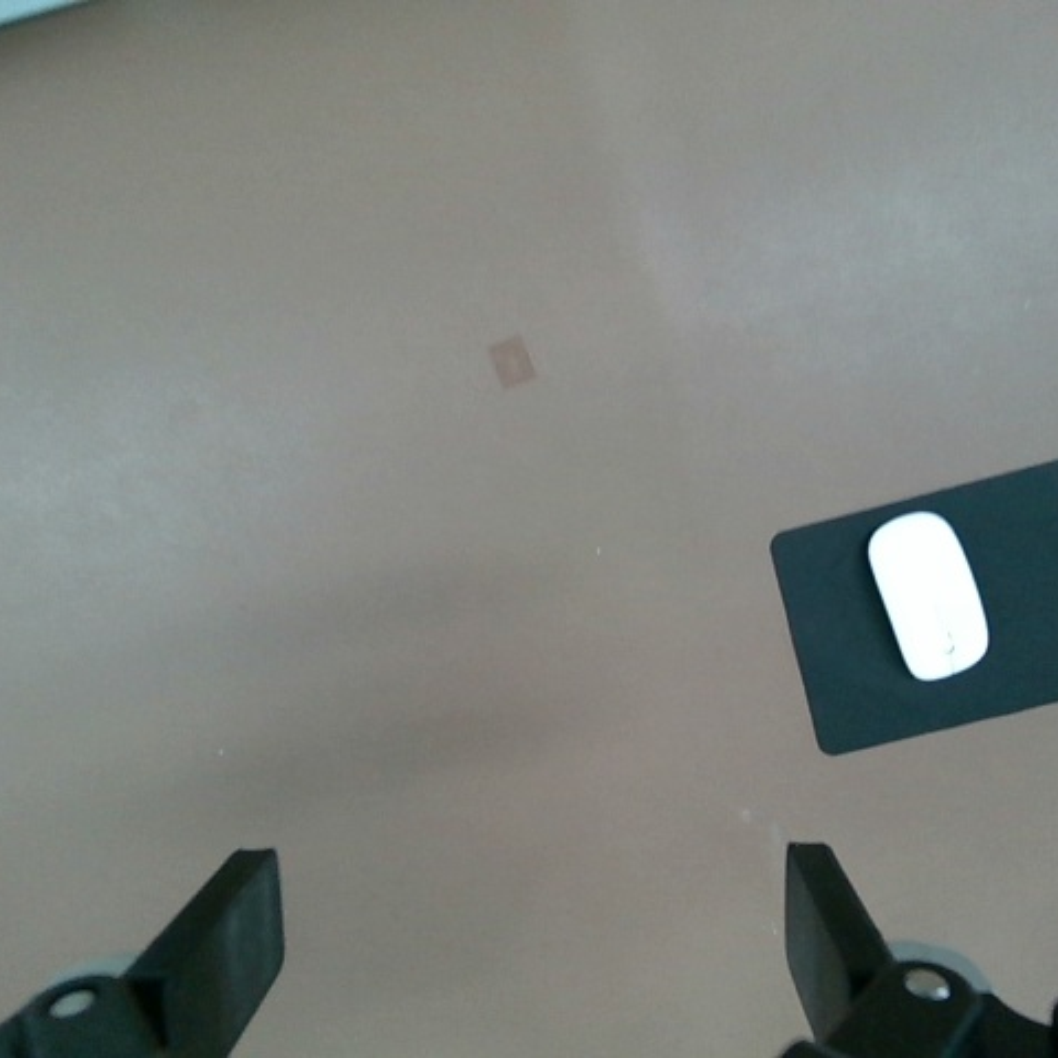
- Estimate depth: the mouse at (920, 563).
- around 55.2 centimetres
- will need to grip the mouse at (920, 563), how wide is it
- around 5.8 centimetres
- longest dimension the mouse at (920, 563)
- around 11.0 centimetres
